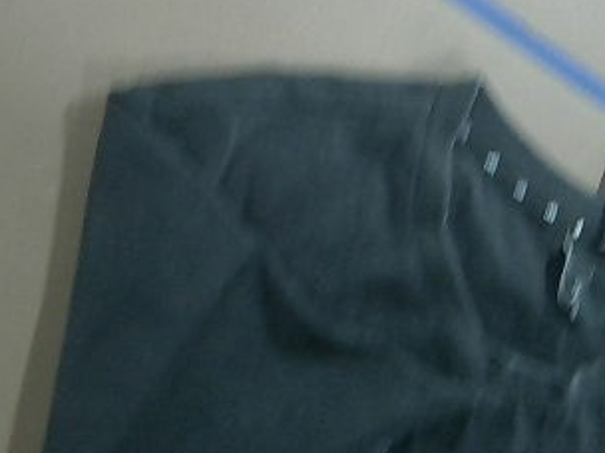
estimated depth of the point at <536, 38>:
40.9cm
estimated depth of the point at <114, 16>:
31.5cm
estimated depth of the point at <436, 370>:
38.4cm
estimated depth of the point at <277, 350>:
34.9cm
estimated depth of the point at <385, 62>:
37.2cm
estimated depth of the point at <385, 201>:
37.2cm
